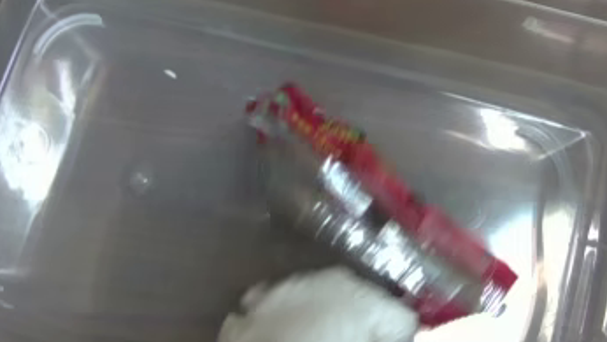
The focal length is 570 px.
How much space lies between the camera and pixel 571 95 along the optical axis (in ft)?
0.854

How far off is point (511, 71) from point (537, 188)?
0.189ft

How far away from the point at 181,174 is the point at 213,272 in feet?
0.166

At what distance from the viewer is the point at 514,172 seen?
0.875 feet

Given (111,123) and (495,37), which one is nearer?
(495,37)

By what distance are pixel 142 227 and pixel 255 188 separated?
5.8 centimetres

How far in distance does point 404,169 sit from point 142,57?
0.474 ft

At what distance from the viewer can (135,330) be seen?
269 mm

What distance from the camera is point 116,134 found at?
0.947ft

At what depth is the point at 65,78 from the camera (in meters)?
0.296

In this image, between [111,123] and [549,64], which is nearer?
[549,64]

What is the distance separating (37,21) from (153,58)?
66 millimetres

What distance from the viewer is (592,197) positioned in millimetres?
261

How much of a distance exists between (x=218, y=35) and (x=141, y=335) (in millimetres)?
152

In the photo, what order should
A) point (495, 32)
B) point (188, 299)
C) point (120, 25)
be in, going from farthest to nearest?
point (120, 25) > point (188, 299) > point (495, 32)

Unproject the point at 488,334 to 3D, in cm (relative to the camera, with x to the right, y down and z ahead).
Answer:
(8.4, 7.4, 25.4)

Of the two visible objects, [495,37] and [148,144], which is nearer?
[495,37]

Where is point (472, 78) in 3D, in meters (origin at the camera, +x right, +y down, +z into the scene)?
(0.081, -0.044, 0.272)

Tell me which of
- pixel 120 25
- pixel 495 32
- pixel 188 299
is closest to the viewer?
pixel 495 32

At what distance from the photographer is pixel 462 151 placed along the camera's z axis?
27.1 cm

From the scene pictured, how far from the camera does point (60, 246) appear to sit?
280 mm

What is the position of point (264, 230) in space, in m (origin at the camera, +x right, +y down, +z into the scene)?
(-0.019, 0.028, 0.272)

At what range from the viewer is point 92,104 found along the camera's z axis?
11.52 inches
